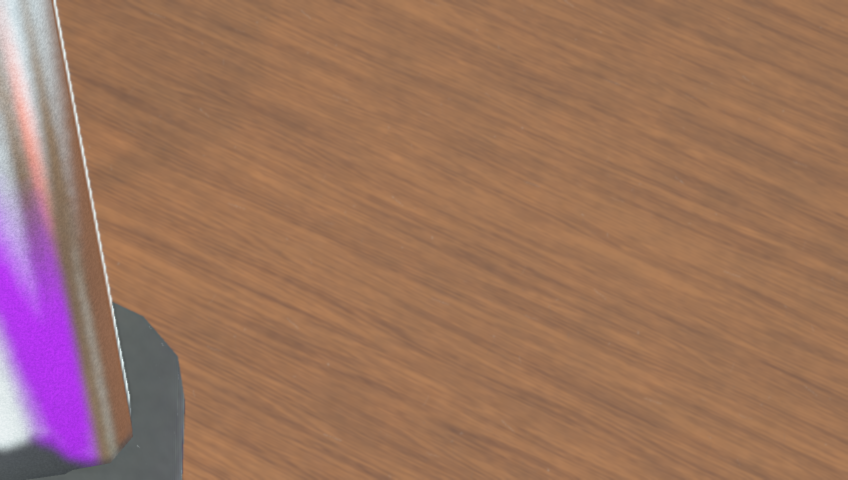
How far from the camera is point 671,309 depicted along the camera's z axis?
2.46m

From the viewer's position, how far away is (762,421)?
2.36 metres

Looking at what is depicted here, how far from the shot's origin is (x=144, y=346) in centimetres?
70.8

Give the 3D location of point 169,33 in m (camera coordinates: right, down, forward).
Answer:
(-0.292, -0.237, 2.669)

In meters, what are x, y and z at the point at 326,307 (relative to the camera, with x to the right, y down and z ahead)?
(-0.099, 0.069, 2.363)

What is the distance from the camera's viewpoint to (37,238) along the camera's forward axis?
0.60 meters

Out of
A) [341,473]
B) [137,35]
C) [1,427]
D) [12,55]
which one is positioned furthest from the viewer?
[137,35]

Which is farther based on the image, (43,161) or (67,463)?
(67,463)

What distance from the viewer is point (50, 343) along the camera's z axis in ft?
2.04

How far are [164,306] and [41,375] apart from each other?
1.70 meters

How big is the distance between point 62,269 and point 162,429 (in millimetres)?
98

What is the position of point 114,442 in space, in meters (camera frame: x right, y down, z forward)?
(-0.088, 0.058, 0.663)

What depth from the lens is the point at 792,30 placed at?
292.3 cm

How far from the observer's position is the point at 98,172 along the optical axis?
245.7 centimetres

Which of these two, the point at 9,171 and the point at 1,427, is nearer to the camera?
the point at 9,171

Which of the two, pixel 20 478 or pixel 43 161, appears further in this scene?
pixel 20 478

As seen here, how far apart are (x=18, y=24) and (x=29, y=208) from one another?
0.176ft

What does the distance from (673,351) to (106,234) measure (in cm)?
59.7

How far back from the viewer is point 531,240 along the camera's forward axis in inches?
98.71

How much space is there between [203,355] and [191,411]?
8.0 centimetres

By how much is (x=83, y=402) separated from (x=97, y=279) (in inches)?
1.41

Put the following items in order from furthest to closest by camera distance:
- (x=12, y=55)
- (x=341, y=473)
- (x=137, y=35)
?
(x=137, y=35) > (x=341, y=473) > (x=12, y=55)

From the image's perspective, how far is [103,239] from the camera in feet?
7.80
